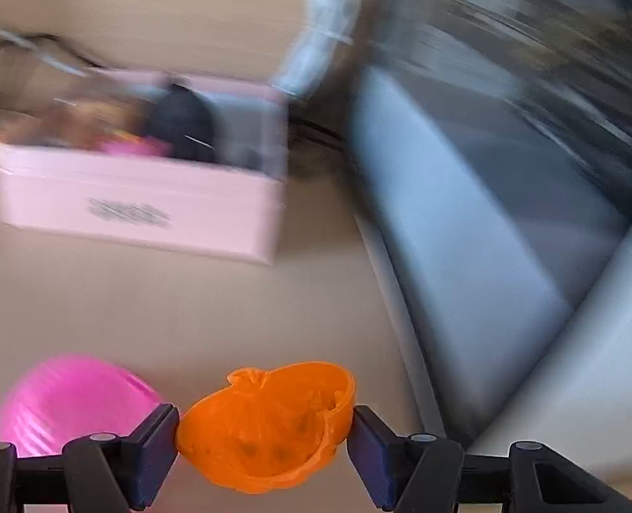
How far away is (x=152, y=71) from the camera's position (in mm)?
420

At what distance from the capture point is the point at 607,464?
0.22m

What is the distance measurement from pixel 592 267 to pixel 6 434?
256 millimetres

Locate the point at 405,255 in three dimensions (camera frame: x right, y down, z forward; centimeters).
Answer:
(6.0, -0.1, 31.5)

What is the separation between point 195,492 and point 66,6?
18.34 inches

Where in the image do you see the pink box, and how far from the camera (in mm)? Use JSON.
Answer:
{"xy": [138, 205], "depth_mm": 296}

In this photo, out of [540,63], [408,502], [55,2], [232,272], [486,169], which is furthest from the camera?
[55,2]

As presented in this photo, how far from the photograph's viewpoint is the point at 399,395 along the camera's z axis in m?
0.27

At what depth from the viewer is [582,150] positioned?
167mm

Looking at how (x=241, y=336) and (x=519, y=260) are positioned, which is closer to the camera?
(x=519, y=260)

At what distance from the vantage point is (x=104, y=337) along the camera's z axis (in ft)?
0.82

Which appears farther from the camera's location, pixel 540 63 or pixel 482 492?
pixel 540 63

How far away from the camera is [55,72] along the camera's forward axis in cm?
43.0

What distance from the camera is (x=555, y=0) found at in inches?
7.37

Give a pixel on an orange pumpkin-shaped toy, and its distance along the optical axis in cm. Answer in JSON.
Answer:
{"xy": [266, 424], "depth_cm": 11.7}

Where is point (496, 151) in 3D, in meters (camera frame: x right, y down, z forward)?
(0.093, -0.054, 0.229)

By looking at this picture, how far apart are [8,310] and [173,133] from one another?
0.19 meters

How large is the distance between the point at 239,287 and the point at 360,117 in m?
0.22

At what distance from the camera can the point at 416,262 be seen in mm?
302
